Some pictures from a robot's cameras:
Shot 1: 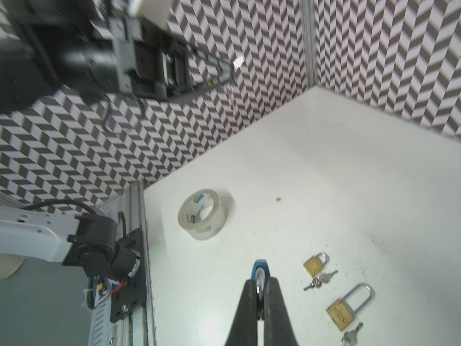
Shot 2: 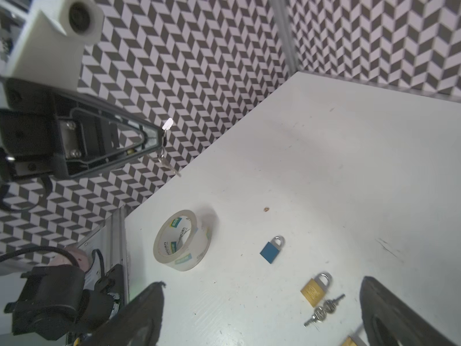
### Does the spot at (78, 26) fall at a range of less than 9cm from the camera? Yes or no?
no

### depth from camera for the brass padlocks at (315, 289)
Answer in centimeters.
24.3cm

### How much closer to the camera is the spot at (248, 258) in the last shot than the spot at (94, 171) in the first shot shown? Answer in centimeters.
32.5cm

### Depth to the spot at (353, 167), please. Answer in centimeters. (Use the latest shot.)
32.4cm

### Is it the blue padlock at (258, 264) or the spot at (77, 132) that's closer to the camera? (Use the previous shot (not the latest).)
the blue padlock at (258, 264)

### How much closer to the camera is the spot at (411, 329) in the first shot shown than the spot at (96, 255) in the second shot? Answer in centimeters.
35.3cm

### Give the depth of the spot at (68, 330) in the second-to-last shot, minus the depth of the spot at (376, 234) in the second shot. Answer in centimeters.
18.2cm

